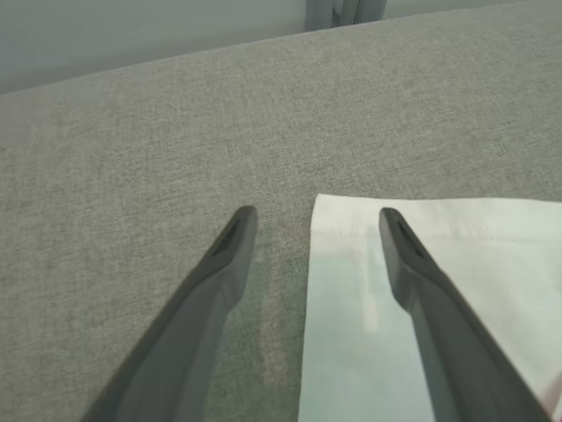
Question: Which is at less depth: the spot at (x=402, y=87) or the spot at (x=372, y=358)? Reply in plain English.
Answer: the spot at (x=372, y=358)

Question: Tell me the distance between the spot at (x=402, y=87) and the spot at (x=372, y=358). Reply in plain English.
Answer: It comes to 13.9 centimeters.

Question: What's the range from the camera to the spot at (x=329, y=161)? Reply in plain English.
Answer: Estimated at 14.6 centimeters.

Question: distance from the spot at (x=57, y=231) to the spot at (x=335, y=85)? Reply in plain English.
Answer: Roughly 15.2 centimeters.

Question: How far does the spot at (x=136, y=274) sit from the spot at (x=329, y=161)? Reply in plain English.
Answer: 9.8 centimeters or so.

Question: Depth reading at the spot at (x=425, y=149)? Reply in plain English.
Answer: Close to 14.6 centimeters.

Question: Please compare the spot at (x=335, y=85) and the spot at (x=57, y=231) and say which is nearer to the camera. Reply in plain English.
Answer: That's the spot at (x=57, y=231).

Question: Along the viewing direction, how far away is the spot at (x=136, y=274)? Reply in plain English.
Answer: Roughly 13.1 centimeters.

